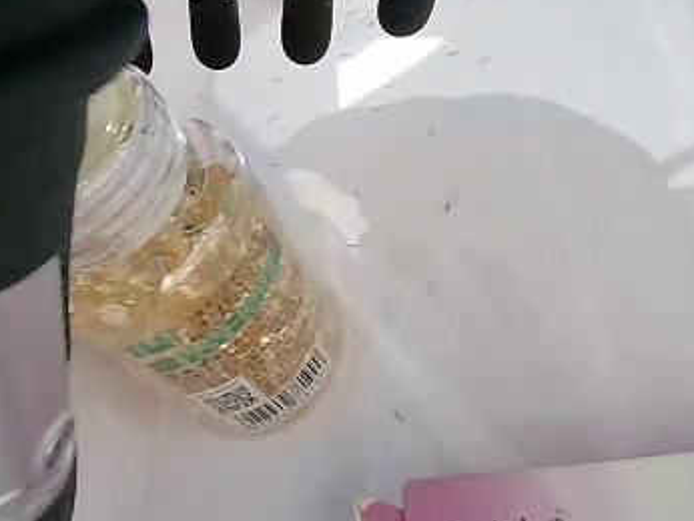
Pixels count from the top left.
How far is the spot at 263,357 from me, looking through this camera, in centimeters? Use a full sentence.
From the lens, the spot at 263,357 is about 14.0 centimeters away.

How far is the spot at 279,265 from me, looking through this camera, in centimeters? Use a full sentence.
From the lens, the spot at 279,265 is about 13.6 centimeters away.

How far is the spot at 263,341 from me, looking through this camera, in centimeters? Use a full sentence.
From the lens, the spot at 263,341 is about 13.7 centimeters away.

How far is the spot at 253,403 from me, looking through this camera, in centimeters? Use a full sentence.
From the lens, the spot at 253,403 is about 14.7 centimeters away.

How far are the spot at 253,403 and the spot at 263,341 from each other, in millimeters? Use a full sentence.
Measured in 3D, the distance from the spot at 253,403 to the spot at 263,341 is 18 millimeters.

